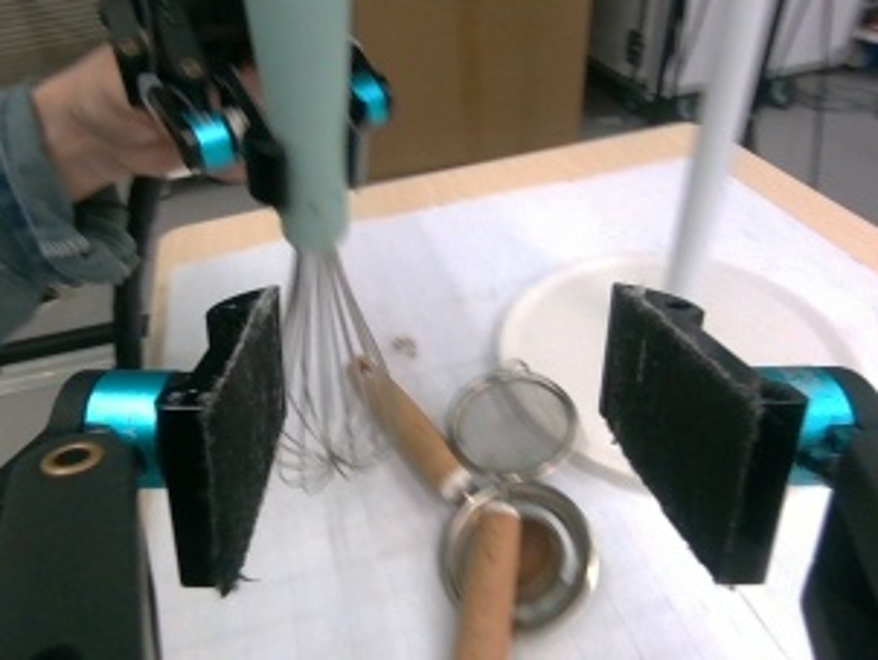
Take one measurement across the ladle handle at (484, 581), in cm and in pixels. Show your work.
Actual span ≈ 2.1 cm
Edge pixels: (467, 579), (516, 585)
Apparent span = √((516 - 467)² + (585 - 579)²) = 49 px
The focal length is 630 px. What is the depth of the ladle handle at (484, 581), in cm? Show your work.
Distance = focal length · actual span / apparent span = 630 · 2.1 / 49 = 27.0 cm
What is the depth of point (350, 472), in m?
0.35
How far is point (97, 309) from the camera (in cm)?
164.7
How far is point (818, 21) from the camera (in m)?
2.04
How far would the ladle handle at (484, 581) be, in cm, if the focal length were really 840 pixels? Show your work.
Distance = focal length · actual span / apparent span = 840 · 2.1 / 49 = 36.0 cm
